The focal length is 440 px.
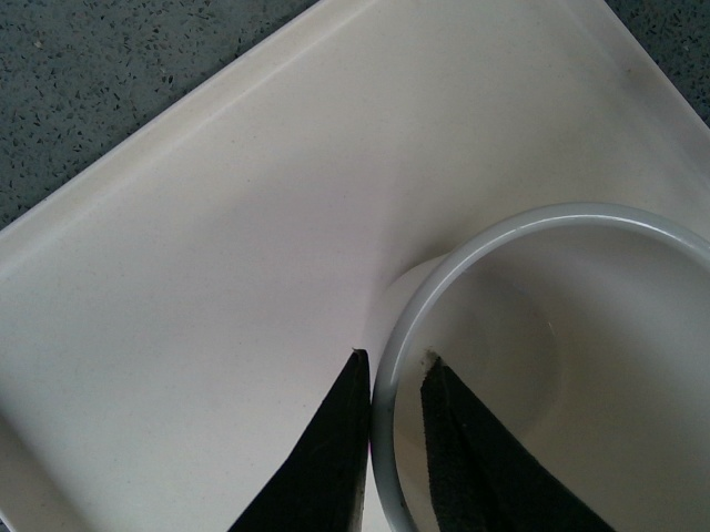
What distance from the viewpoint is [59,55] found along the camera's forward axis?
0.182 metres

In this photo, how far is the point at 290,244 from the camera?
0.581ft

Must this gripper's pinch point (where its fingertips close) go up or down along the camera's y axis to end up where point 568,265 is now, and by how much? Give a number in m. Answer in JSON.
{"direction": "up", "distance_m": 0.024}

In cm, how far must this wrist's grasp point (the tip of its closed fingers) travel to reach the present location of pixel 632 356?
7.9

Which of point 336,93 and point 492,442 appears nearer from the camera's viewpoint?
point 492,442

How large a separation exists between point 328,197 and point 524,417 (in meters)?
0.113

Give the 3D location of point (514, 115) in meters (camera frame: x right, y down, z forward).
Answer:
(0.067, -0.066, 0.185)

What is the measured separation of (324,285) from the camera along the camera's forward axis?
176 millimetres

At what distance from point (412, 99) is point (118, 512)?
20.0 centimetres

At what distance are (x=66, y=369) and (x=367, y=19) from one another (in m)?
0.187

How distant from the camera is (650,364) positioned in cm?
12.4

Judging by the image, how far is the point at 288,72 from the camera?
0.183m

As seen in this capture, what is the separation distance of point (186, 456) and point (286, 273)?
0.262 ft

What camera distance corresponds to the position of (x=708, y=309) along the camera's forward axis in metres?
0.102

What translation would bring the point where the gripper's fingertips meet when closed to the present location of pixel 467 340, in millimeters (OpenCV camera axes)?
(34, 4, 66)

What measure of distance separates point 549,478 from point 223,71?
0.583 feet

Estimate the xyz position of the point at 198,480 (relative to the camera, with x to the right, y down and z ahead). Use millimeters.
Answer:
(-60, 79, 168)

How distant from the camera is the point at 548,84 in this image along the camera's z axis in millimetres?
187

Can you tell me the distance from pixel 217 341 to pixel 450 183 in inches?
4.45

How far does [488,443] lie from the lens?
7.1cm

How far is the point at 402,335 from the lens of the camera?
84 mm

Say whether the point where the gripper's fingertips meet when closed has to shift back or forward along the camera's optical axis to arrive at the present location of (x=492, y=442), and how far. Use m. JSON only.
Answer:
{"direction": "back", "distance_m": 0.030}

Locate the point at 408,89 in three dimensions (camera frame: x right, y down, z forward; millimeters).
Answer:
(23, -77, 185)

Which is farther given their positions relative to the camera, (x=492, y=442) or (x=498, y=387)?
(x=498, y=387)
